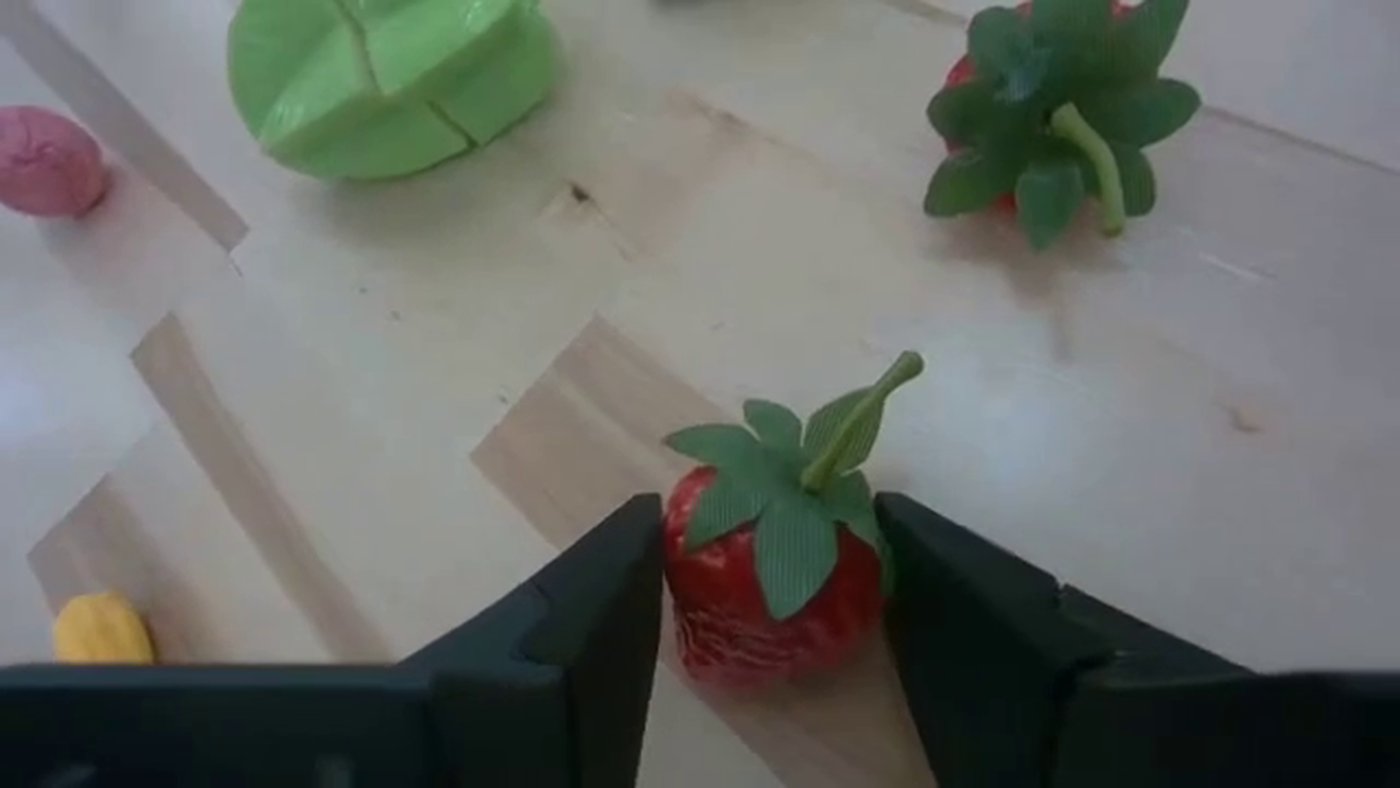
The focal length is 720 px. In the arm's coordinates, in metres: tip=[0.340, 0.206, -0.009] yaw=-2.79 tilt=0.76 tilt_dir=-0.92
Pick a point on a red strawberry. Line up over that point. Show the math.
Red strawberry: pixel (771, 574)
Where the gripper would land: (772, 519)
Error right in the image ~ 0.003 m
Error up in the image ~ -0.010 m
Image right, in the arm's axes = (cos(yaw), sin(yaw)) = (cos(-2.79), sin(-2.79)) = (-0.939, -0.344)
Image up, in the arm's axes = (-sin(yaw), cos(yaw)) = (0.344, -0.939)
Move = error right * image right + error up * image up = 0.003 * (-0.939, -0.344) + (-0.010) * (0.344, -0.939) = (-0.006, 0.008) m
Goal = tip + move = (0.340, 0.206) + (-0.006, 0.008) = (0.334, 0.214) m
Length of the move = sqrt((-0.006)**2 + 0.008**2) = 0.010 m
Lined up already (within 0.02 m)? 0.010 < 0.02, so yes
